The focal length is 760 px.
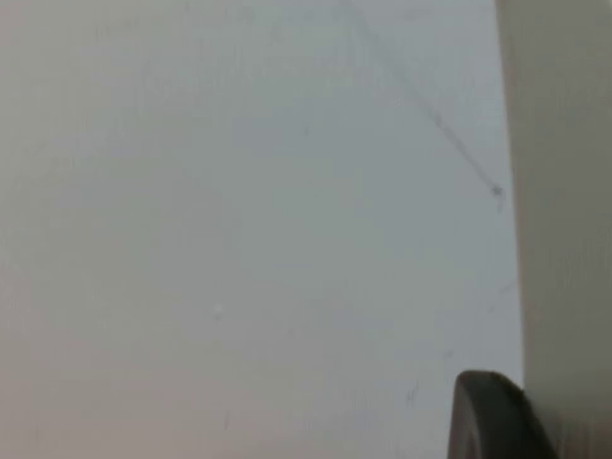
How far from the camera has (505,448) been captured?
0.09 m

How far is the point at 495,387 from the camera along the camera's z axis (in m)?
0.10

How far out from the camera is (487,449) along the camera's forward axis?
88mm

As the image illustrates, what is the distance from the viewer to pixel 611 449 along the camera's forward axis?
0.10 metres
